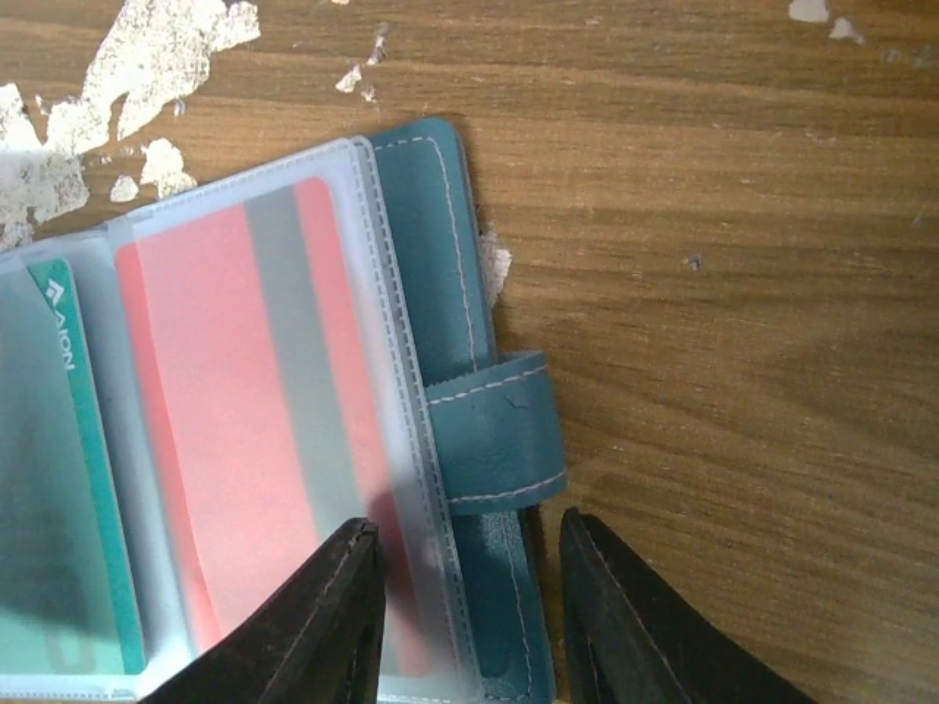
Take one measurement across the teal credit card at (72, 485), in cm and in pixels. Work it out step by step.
Physical size ≈ 8.3 cm
Endpoints: (72, 277), (72, 673)
Size in pixels = 673 - 277 = 396 px
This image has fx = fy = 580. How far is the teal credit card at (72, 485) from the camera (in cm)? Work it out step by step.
Distance from the camera = focal length × physical size / size in pixels = 580 × 8.3 / 396 = 12.2 cm
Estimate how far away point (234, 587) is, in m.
0.108
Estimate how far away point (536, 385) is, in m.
0.086
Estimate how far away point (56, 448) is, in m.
0.117
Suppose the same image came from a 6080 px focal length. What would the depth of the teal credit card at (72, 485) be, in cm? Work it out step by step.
Distance from the camera = focal length × physical size / size in pixels = 6080 × 8.3 / 396 = 127.4 cm
